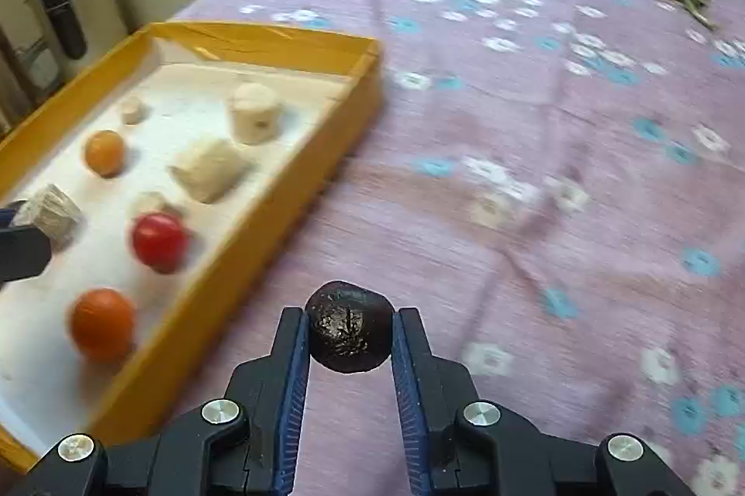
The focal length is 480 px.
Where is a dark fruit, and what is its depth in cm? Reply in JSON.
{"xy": [349, 327], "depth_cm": 11.7}
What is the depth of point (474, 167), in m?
0.264
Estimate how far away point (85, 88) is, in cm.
34.6
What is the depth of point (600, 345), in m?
0.183
